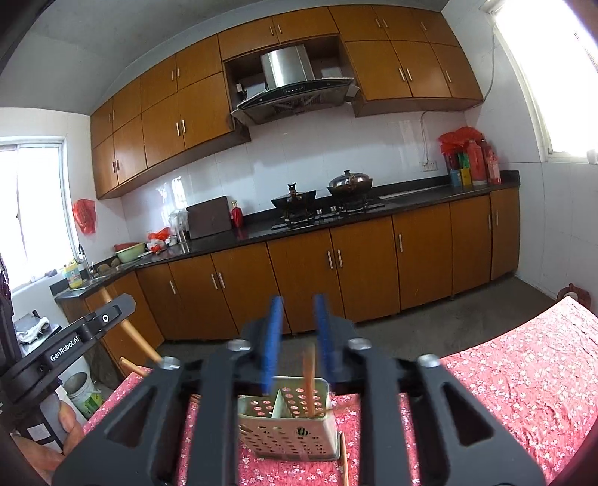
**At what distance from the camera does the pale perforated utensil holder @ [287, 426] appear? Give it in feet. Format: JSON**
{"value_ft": 0.6}

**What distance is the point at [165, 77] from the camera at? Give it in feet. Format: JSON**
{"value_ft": 4.3}

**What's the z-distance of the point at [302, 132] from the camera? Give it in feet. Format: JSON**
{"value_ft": 5.7}

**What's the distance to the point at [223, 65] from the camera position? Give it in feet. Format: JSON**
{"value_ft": 4.2}

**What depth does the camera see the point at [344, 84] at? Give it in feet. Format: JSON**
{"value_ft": 4.0}

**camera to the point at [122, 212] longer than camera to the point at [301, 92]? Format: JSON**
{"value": true}

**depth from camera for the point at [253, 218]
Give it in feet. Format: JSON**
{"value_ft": 6.2}

